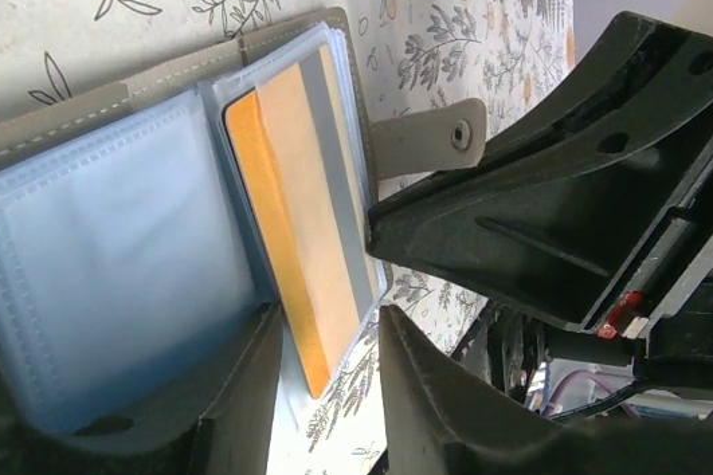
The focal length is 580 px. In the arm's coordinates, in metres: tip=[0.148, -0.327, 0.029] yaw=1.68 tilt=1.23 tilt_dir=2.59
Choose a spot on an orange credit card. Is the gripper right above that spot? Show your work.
Orange credit card: pixel (300, 209)
Spot straight below the gripper: (304, 312)
Error right in the picture ≈ -0.001 m
Error up in the picture ≈ 0.027 m
Picture right, in the arm's axes = (cos(yaw), sin(yaw)) = (cos(1.68), sin(1.68)) = (-0.109, 0.994)
Picture up, in the arm's axes = (-sin(yaw), cos(yaw)) = (-0.994, -0.109)
Move = error right * picture right + error up * picture up = -0.001 * (-0.109, 0.994) + 0.027 * (-0.994, -0.109) = (-0.027, -0.004) m
New position = tip + move = (0.148, -0.327) + (-0.027, -0.004) = (0.121, -0.331) m
Length of the move = sqrt((-0.027)^2 + (-0.004)^2) = 0.027 m
Lined up (within 0.02 m)? 0.027 >= 0.02, so no
